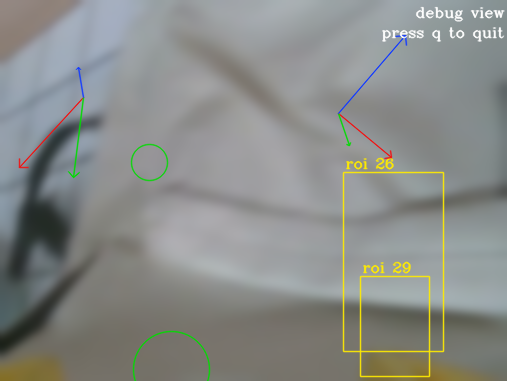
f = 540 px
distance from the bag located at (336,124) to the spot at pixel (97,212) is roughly 211 mm
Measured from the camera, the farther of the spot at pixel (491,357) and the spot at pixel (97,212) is the spot at pixel (97,212).
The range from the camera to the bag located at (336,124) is 256 mm.
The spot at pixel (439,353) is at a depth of 205 mm.
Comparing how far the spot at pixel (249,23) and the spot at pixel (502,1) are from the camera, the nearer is the spot at pixel (502,1).
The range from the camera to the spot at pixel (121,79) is 415 mm.
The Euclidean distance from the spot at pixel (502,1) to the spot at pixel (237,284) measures 170 mm.
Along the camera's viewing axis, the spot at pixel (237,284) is 275 mm out.
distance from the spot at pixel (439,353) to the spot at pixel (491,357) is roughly 18 mm
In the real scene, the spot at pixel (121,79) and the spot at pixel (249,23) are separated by 141 mm, point to point.
